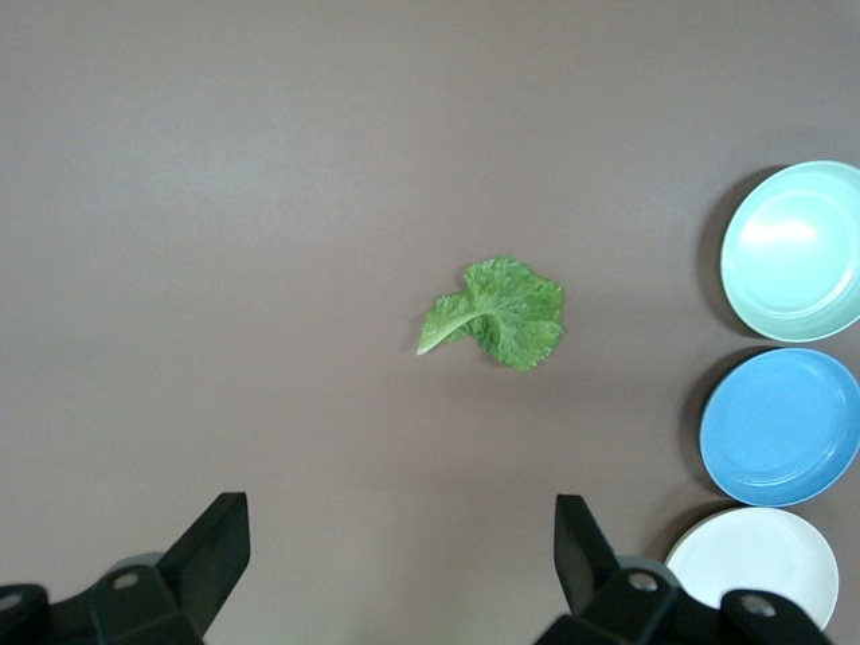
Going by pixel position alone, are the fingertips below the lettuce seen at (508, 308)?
Yes.
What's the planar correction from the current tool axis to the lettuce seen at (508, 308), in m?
Move the gripper 0.092 m to the right and 0.048 m up.
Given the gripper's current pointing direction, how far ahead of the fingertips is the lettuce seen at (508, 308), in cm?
41.8 cm.
